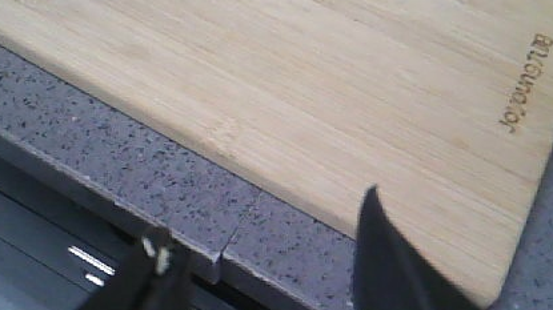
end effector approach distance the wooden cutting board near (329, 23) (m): 0.256
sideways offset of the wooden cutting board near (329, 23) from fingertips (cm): right: 3.6
